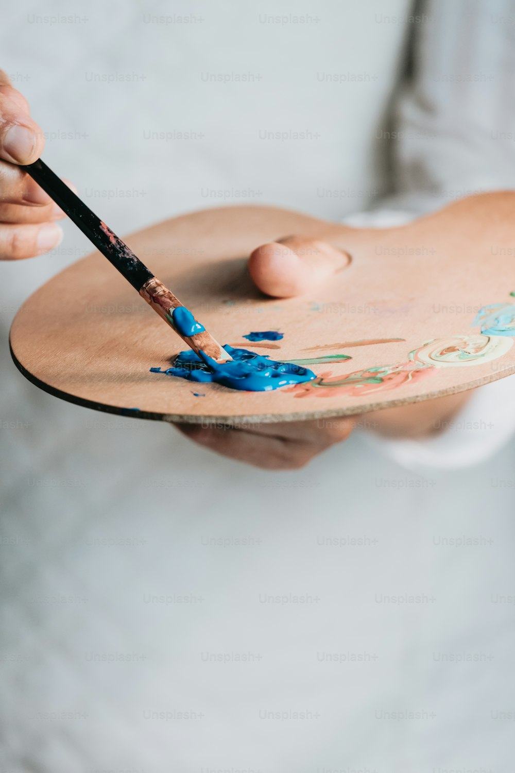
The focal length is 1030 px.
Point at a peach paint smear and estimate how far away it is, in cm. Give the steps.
Pixel: (363, 380)
Opposite edges: (284, 391), (435, 369)
Apparent size = √((435 - 284)² + (391 - 369)²) = 153 px
True size ≈ 5.9 cm
Distance from the camera = focal length × true size / apparent size = 1030 × 5.9 / 153 = 39.7 cm
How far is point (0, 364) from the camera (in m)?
0.655
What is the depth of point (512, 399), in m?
0.595
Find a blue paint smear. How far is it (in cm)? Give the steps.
Pixel: (239, 370)
Opposite edges: (151, 369), (314, 376)
Apparent size = √((314 - 151)² + (376 - 369)²) = 163 px
True size ≈ 6.6 cm
Distance from the camera = focal length × true size / apparent size = 1030 × 6.6 / 163 = 41.7 cm
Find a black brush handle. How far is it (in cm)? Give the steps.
Pixel: (90, 225)
Opposite edges: (32, 165), (144, 282)
Apparent size = √((144 - 32)² + (282 - 165)²) = 162 px
True size ≈ 7.1 cm
Distance from the camera = focal length × true size / apparent size = 1030 × 7.1 / 162 = 45.1 cm
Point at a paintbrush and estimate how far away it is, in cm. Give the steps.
Pixel: (127, 264)
Opposite edges: (32, 165), (222, 361)
Apparent size = √((222 - 32)² + (361 - 165)²) = 273 px
True size ≈ 11.8 cm
Distance from the camera = focal length × true size / apparent size = 1030 × 11.8 / 273 = 44.5 cm
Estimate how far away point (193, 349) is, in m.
0.426
